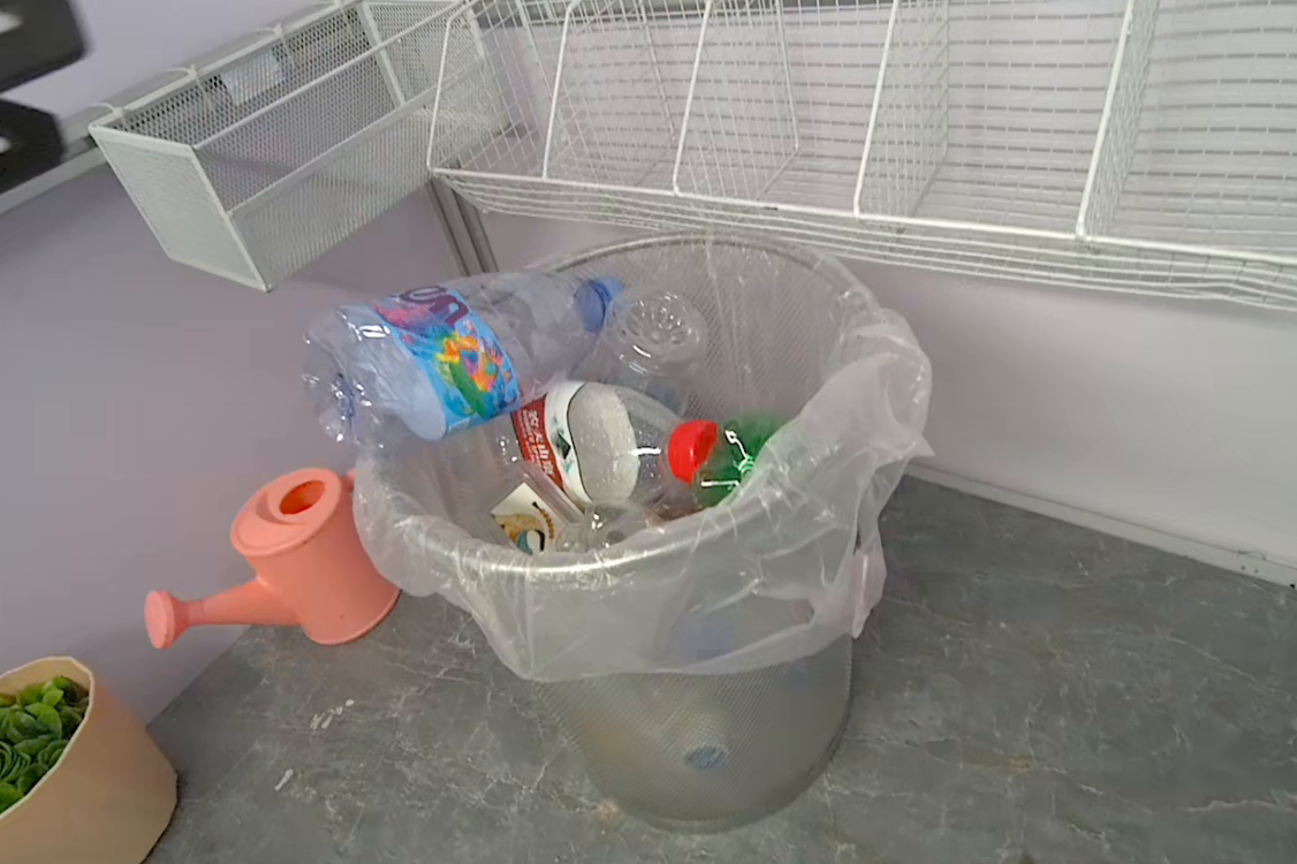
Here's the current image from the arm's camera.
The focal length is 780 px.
For horizontal centring in the image, the bottle at pixel (x=441, y=355) has to move to the right.
The pink watering can at pixel (x=318, y=585) reaches the bottle at pixel (x=441, y=355) after moving, by the camera's directions, 182 mm right, 143 mm up and 264 mm back.
